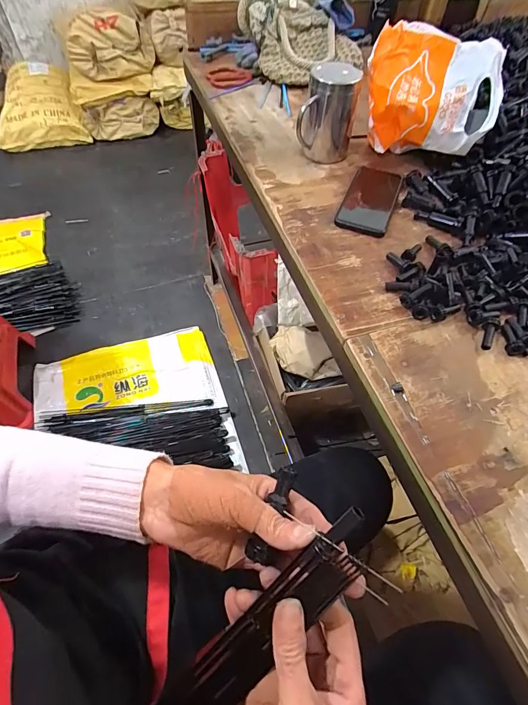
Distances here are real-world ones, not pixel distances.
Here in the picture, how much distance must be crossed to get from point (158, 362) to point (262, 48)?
2.870 feet

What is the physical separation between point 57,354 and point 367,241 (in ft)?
3.687

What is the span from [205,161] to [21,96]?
1.555m

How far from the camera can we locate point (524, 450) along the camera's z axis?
1.134ft

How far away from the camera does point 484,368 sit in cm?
39.5

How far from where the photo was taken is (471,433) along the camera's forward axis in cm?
35.4

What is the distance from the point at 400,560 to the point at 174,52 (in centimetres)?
221.4

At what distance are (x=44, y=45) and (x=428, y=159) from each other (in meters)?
2.248

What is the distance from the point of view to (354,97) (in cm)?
55.0

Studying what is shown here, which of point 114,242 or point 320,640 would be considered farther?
point 114,242

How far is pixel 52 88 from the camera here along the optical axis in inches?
70.16

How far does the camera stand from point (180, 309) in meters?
1.358

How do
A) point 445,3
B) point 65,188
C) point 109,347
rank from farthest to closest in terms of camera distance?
point 65,188 → point 109,347 → point 445,3

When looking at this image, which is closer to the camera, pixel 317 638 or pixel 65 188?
pixel 317 638

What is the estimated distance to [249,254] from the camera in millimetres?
840

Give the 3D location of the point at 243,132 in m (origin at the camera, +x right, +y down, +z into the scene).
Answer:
(-0.037, -0.401, 0.664)

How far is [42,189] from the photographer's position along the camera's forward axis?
1.704m

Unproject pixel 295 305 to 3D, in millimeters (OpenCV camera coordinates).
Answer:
(70, -106, 817)

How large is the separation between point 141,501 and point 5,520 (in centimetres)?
13.3

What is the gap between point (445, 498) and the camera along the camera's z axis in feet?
1.045

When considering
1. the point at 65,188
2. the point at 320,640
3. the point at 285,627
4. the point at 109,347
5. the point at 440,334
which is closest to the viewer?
the point at 285,627

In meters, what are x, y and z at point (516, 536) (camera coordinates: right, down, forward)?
(0.210, 0.153, 0.303)

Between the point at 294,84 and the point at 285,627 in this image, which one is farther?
the point at 294,84
